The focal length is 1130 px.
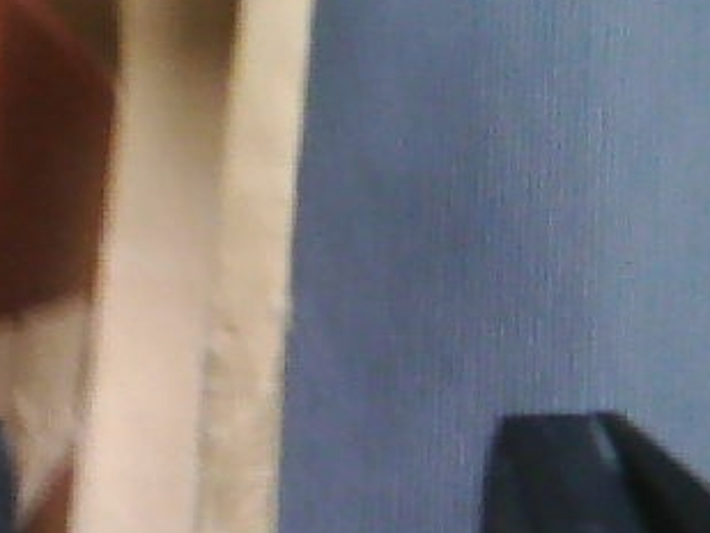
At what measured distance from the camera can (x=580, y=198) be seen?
11.79 inches

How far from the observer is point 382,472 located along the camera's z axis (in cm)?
28.9

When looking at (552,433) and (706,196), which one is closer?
(552,433)

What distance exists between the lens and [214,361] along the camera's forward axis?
10.7 cm

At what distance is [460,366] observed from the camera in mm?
293

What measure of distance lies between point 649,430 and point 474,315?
2.04 inches

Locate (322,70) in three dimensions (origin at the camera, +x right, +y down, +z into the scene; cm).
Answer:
(-0.8, -5.0, 29.0)

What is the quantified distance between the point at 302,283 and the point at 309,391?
0.092 ft

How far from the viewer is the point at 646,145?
0.985 feet

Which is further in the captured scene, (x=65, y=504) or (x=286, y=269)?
(x=65, y=504)

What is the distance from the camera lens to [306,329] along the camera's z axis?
288 mm

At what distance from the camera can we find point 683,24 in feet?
0.986

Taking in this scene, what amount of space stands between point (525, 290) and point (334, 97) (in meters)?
0.069

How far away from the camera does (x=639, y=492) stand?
0.100m

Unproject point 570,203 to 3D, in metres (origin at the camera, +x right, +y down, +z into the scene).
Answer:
(0.055, -0.017, 0.299)

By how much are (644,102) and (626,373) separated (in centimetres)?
7.0

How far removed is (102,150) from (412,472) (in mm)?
110

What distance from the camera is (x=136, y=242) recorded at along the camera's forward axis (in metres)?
0.280

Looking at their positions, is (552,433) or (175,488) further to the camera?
(175,488)

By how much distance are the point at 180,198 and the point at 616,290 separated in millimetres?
113

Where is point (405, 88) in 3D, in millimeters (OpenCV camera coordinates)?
(13, -46, 295)
